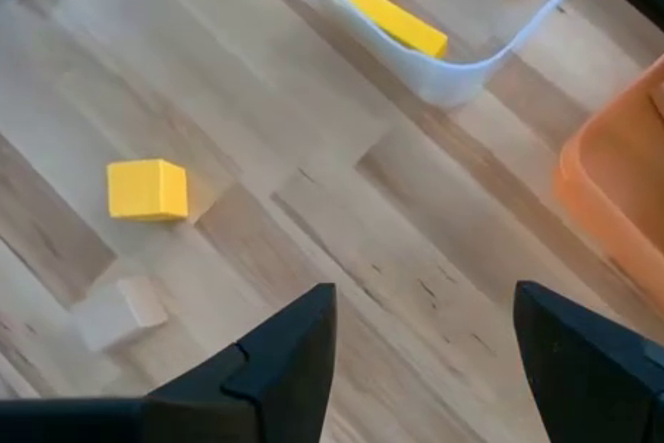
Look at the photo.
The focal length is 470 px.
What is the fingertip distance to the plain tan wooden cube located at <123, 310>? 20 centimeters.
